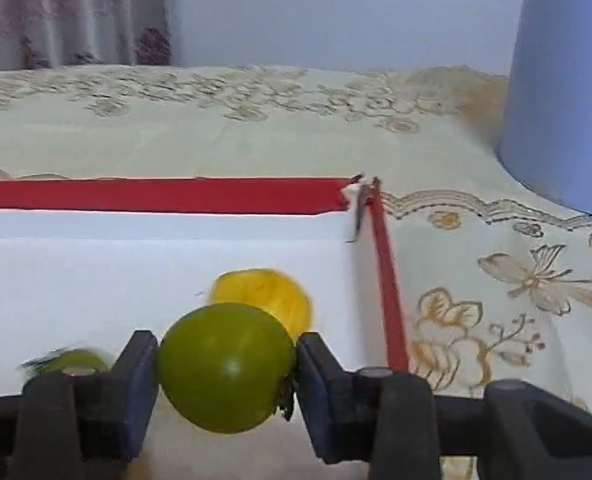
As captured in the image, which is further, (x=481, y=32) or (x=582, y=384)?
(x=481, y=32)

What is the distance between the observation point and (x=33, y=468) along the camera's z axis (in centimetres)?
6.5

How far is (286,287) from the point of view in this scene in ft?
0.798

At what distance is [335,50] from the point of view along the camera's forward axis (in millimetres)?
1182

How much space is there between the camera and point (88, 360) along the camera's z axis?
20.5 cm

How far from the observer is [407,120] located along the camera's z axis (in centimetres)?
47.0

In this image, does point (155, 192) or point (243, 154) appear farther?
point (243, 154)

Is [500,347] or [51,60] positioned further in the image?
[51,60]

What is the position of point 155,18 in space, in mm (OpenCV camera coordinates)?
(-313, -505, 1298)

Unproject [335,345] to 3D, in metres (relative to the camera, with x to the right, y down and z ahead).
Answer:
(0.017, 0.044, 0.253)

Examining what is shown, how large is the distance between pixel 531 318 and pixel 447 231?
8.1 centimetres

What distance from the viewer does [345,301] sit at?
276 mm

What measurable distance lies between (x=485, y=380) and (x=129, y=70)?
46.8 centimetres

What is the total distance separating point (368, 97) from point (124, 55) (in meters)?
0.960

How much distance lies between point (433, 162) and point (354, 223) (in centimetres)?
12.5

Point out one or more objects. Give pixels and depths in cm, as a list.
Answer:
- round green fruit (226, 367): 12.9 cm

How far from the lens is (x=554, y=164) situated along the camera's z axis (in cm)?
36.1

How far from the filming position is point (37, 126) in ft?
1.503
